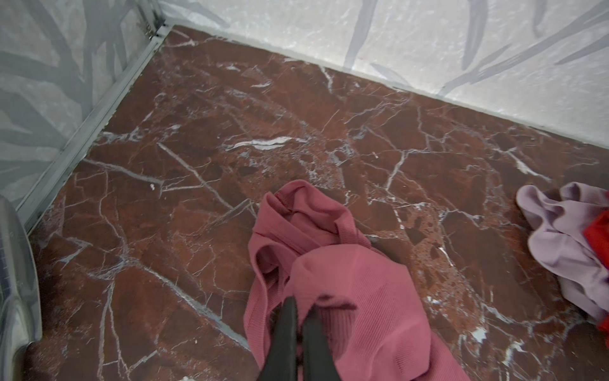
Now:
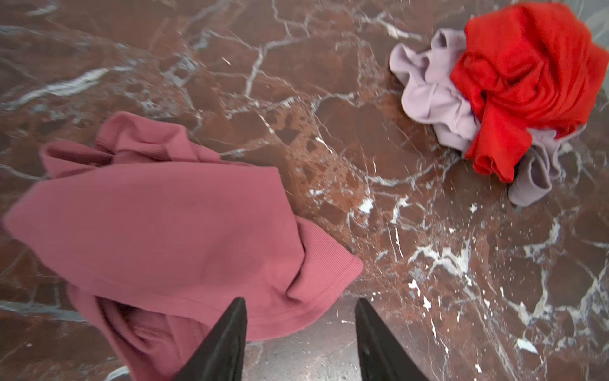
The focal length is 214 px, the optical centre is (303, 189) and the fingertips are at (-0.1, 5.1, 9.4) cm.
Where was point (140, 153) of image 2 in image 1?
[309, 218]
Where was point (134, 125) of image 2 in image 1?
[308, 193]
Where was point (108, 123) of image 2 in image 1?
[289, 183]
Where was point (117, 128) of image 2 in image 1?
[295, 190]
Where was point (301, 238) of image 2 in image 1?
[431, 351]
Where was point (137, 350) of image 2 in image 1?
out of view
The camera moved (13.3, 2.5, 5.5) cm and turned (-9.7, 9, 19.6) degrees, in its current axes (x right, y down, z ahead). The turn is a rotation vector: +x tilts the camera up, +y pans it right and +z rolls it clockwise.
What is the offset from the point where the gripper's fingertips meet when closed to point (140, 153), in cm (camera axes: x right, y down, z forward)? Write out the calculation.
Same point in image 1: (309, 218)
Lens distortion: small
Corrected for the turn = (309, 218) rotated by (9.7, -9, -19.6) degrees = (279, 184)
Parallax in x = 279 − 140 = 139 px
Pixels from centre = 279 − 303 = -24 px
Depth = (focal length × move right − pixels from centre × move ahead) ÷ parallax = (214 × 13.3 − (-24) × 5.5) ÷ 139 = (2846.2 − (-132)) ÷ 139 = 2978.2 ÷ 139 = 21.4 cm
Right of the camera ≈ -16.3 cm
Down from the camera ≈ -3.4 cm
From the fingertips = (right, down, depth) − fingertips = (-16.3, -3.4, 21.4) − (-0.1, 5.1, 9.4) = (-16.2, -8.5, 12.0) cm
Between the fingers? no
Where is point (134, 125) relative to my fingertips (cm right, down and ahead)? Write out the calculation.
Same point in image 1: (308, 193)
Lens distortion: small
Corrected for the turn = (308, 193) rotated by (9.7, -9, -19.6) degrees = (269, 161)
Parallax in x = 269 − 134 = 135 px
Pixels from centre = 269 − 303 = -34 px
Depth = (focal length × move right − pixels from centre × move ahead) ÷ parallax = (214 × 13.3 − (-34) × 5.5) ÷ 135 = (2846.2 − (-187)) ÷ 135 = 3033.2 ÷ 135 = 22.5 cm
Right of the camera ≈ -17.8 cm
Down from the camera ≈ -6.3 cm
From the fingertips = (right, down, depth) − fingertips = (-17.8, -6.3, 22.5) − (-0.1, 5.1, 9.4) = (-17.7, -11.4, 13.1) cm
Between the fingers? no
